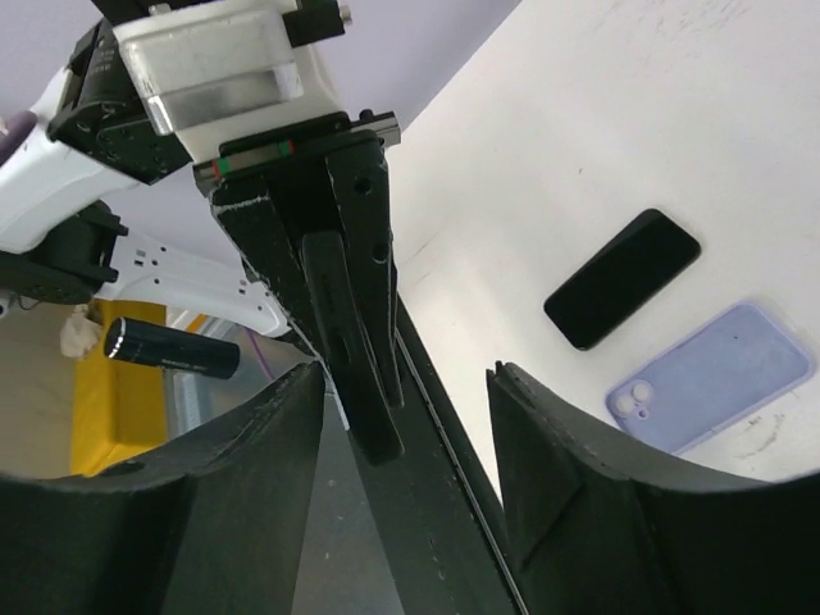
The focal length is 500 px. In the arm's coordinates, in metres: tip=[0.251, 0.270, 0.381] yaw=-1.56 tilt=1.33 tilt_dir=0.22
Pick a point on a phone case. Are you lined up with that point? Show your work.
Phone case: pixel (741, 361)
Where the gripper would land if it went straight down: (689, 455)
Error right in the image ~ 0.051 m
Error up in the image ~ 0.070 m
Image right, in the arm's axes = (cos(yaw), sin(yaw)) = (cos(-1.56), sin(-1.56)) = (0.011, -1.000)
Image up, in the arm's axes = (-sin(yaw), cos(yaw)) = (1.000, 0.011)
Move = error right * image right + error up * image up = 0.051 * (0.011, -1.000) + 0.070 * (1.000, 0.011) = (0.071, -0.050) m
Target = tip + move = (0.251, 0.270) + (0.071, -0.050) = (0.322, 0.220) m
Length of the move = sqrt(0.071**2 + (-0.050)**2) = 0.087 m
Lined up (within 0.02 m)? 0.087 >= 0.02, so no
